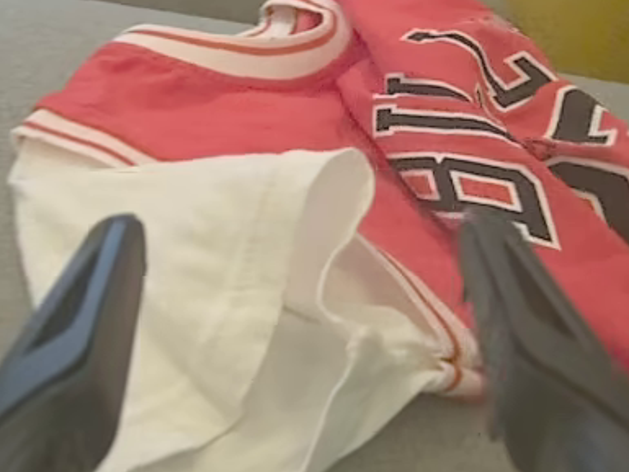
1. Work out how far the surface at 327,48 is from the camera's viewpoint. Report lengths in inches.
13.3
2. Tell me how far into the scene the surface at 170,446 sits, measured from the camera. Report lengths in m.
0.187
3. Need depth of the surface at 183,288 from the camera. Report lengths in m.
0.203
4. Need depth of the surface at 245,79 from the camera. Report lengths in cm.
31.5
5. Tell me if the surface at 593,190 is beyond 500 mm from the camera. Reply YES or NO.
NO.
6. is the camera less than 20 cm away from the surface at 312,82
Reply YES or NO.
NO.
